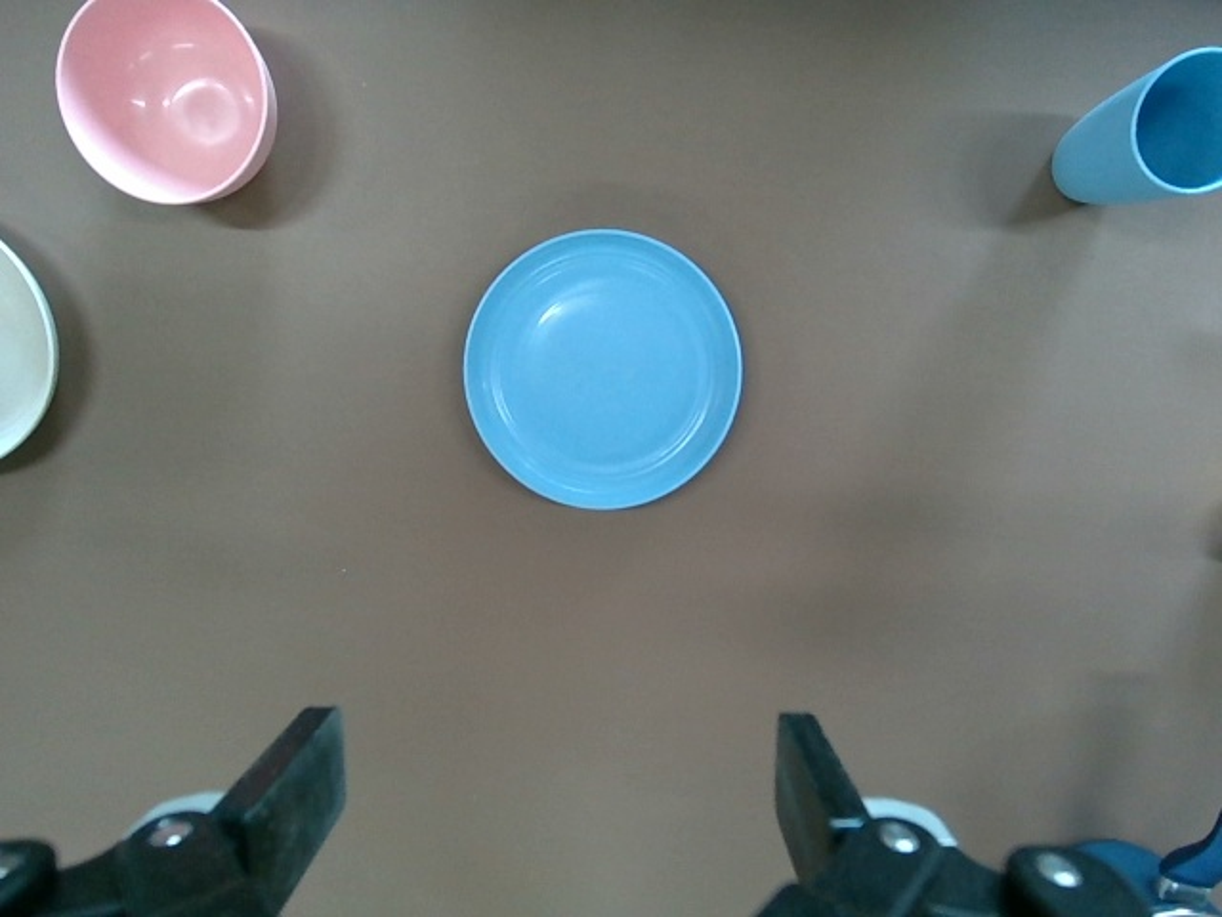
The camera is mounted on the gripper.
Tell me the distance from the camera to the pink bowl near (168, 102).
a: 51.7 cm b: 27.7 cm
a
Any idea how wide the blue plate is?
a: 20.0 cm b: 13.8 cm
a
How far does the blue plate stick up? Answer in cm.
1.6 cm.
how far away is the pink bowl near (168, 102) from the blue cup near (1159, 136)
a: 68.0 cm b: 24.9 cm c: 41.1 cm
a
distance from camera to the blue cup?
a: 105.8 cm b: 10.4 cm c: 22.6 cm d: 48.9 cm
d
